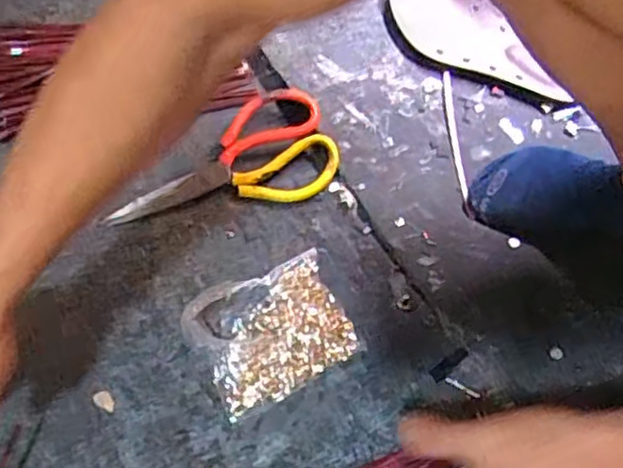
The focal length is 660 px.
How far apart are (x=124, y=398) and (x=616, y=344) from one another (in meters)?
0.467

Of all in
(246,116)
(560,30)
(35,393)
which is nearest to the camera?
(560,30)

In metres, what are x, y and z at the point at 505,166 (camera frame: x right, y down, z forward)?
(0.204, -0.071, 0.684)

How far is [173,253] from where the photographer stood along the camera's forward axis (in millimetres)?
668

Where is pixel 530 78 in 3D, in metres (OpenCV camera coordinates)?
(0.240, -0.170, 0.713)

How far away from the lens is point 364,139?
0.696 m

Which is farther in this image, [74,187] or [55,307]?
[55,307]

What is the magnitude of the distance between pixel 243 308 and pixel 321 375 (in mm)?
101

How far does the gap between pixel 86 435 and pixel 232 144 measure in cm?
31.1

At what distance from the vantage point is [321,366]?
62.8 cm

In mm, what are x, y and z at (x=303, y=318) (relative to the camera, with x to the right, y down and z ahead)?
(-7, 82, 637)

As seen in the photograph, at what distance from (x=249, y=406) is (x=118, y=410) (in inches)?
4.75

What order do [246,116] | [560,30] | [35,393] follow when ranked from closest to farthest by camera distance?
[560,30] < [35,393] < [246,116]

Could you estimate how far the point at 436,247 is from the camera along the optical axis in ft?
2.173

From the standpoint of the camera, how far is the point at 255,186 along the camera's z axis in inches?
26.72

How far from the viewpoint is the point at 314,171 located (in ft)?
2.238

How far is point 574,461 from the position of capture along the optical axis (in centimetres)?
35.4

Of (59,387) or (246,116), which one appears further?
(246,116)

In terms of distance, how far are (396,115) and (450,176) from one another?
0.090 meters

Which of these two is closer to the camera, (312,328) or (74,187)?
(74,187)

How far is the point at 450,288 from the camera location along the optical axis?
0.644 meters

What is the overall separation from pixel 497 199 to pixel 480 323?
0.130 meters

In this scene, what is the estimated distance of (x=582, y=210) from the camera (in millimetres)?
643
